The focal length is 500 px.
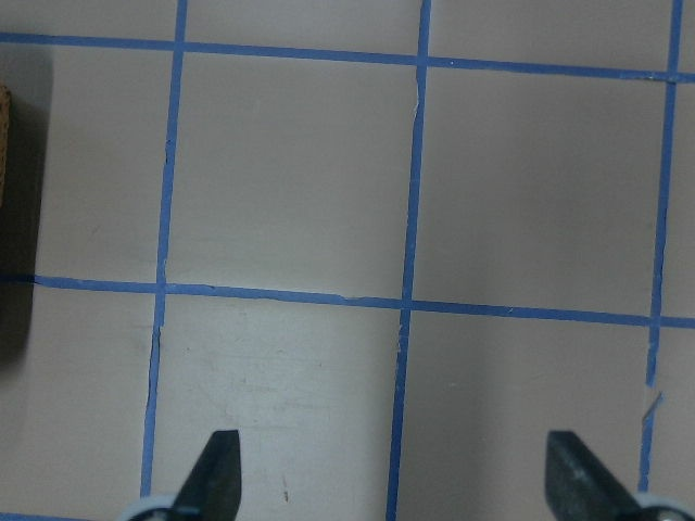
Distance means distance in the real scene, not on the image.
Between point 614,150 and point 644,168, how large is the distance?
0.113 feet

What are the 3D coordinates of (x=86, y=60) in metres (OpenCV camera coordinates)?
(-0.257, -0.193, 0.484)

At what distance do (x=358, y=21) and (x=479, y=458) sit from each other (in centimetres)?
43.5

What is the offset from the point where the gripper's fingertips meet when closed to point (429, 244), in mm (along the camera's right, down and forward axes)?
(62, -73, 321)

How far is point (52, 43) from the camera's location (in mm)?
485

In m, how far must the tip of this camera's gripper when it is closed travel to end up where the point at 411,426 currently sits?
0.338

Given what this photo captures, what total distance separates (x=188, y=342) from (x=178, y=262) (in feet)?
0.255

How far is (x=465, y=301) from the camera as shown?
0.481 meters

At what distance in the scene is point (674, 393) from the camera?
1.577 feet

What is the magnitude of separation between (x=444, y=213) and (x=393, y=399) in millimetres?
185

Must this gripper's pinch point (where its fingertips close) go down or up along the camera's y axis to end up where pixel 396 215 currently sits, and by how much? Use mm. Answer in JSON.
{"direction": "up", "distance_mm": 101}

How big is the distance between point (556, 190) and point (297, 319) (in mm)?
278

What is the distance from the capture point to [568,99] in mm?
481

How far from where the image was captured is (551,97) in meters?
0.481

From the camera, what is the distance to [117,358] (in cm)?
48.1

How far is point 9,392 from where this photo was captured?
1.579ft

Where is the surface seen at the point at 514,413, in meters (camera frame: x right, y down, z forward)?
(0.155, 0.147, 0.480)

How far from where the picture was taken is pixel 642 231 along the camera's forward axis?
1.580ft

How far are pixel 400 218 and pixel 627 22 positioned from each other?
289 mm

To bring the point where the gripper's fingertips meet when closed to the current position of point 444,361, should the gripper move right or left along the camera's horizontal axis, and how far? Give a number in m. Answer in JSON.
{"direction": "right", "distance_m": 0.076}

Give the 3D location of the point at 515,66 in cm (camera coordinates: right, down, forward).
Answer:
(15.6, -18.5, 48.2)

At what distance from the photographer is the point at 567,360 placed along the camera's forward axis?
480 millimetres
